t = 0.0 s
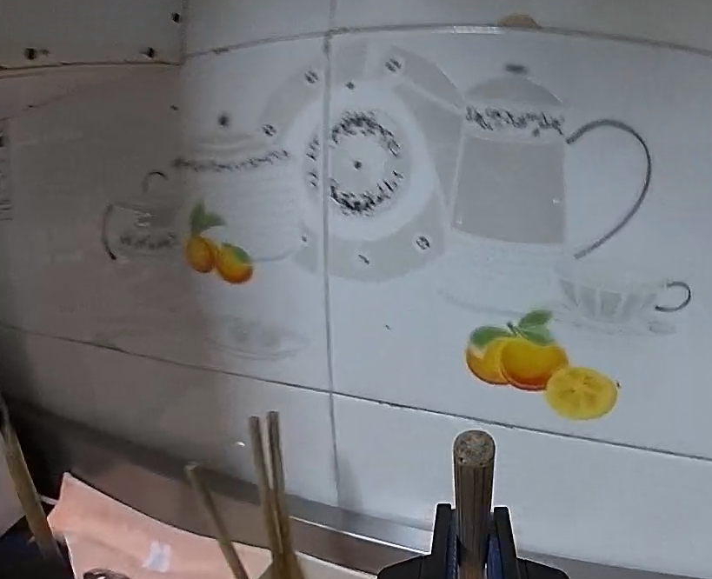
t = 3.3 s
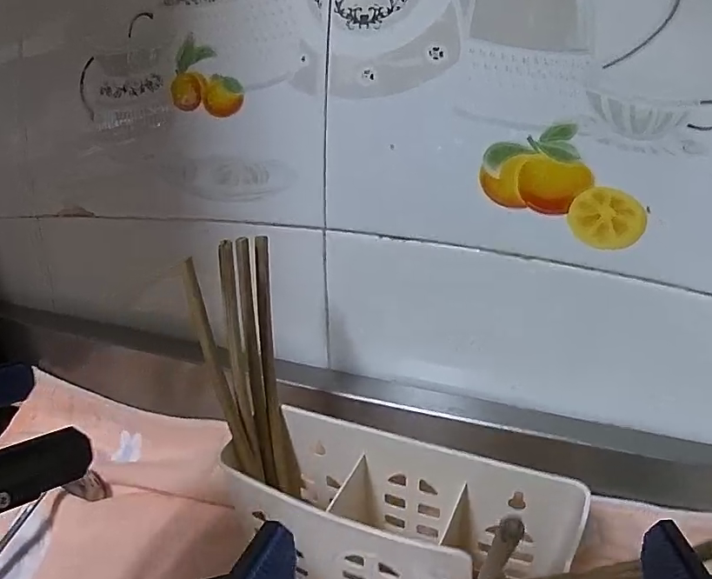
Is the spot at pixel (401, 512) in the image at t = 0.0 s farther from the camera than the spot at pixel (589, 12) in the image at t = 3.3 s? yes
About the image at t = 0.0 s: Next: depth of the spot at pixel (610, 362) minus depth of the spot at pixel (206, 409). approx. -0.161 m
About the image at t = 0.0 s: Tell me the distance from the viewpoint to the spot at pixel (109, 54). approx. 0.306 m
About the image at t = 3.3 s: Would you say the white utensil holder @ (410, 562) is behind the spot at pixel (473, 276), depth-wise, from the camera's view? no
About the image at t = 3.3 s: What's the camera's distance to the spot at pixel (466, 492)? approx. 0.276 m
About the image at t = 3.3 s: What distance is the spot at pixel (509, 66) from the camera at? approx. 0.270 m
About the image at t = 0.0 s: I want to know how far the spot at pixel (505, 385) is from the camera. approx. 0.329 m
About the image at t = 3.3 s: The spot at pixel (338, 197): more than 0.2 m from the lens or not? yes
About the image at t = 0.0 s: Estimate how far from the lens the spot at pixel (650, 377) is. approx. 0.285 m
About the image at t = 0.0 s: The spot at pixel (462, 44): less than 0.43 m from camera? yes
